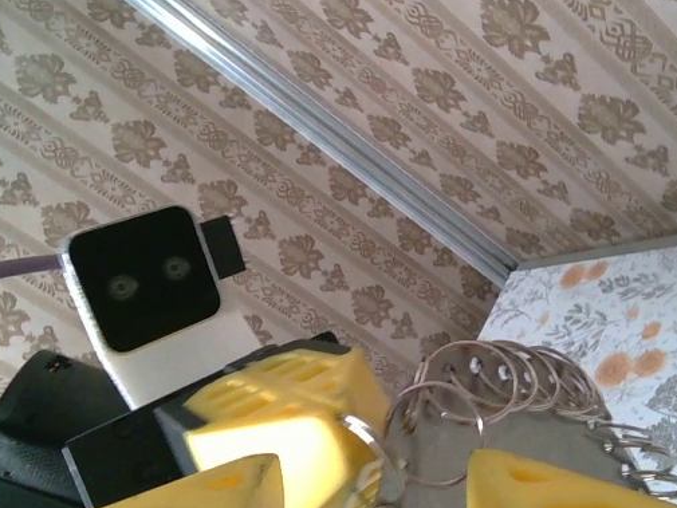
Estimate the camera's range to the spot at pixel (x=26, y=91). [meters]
The camera is 0.699 meters from the spot at pixel (x=26, y=91).
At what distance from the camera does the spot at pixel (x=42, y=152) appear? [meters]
It's about 0.696 meters away.
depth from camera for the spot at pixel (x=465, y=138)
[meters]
It's about 0.668 meters away.
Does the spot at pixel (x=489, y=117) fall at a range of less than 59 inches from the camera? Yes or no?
Yes
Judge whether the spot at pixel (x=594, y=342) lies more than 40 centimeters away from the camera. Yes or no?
Yes
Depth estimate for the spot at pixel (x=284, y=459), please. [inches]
Maybe 4.4 inches.
